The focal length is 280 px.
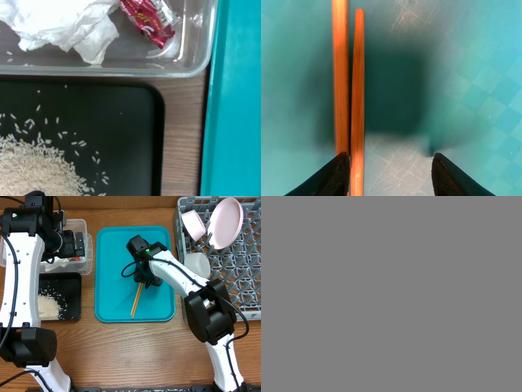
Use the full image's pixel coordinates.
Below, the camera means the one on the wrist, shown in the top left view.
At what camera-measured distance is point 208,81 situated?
0.300 metres

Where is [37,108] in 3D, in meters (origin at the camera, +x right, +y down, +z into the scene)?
(-0.098, 0.012, 0.326)

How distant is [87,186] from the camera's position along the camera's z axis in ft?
1.097

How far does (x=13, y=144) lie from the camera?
33.3 cm

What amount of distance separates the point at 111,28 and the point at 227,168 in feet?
0.675

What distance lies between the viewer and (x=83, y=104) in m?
0.322

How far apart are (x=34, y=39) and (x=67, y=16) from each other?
0.049 m

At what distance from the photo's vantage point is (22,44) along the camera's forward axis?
30.3 cm

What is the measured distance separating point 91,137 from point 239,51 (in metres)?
0.193

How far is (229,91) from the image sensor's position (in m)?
0.306

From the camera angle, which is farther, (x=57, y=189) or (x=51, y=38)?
(x=57, y=189)

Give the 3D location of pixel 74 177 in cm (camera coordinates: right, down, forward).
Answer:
(-6.2, 9.1, 33.4)

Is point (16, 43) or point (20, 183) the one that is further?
point (20, 183)

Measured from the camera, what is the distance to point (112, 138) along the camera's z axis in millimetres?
325

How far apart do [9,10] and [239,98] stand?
0.248 meters

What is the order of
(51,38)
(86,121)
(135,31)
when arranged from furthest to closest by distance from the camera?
(86,121) → (135,31) → (51,38)

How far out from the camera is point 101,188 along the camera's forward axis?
0.334 metres
